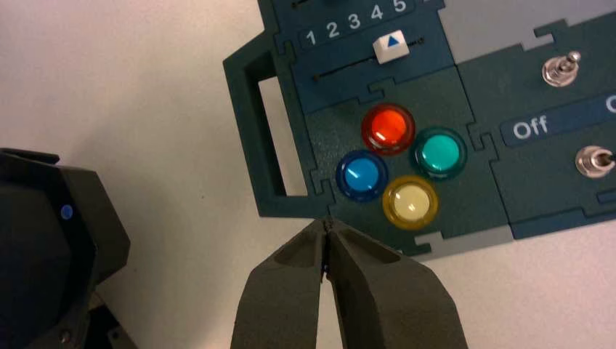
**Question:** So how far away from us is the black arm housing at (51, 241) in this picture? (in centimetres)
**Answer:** 19.6

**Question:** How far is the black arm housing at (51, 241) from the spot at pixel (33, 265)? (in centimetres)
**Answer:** 1.7

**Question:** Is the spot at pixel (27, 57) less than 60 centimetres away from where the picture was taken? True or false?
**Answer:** True

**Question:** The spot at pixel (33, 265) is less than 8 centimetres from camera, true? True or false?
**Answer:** False

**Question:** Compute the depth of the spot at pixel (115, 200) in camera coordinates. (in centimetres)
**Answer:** 33.8

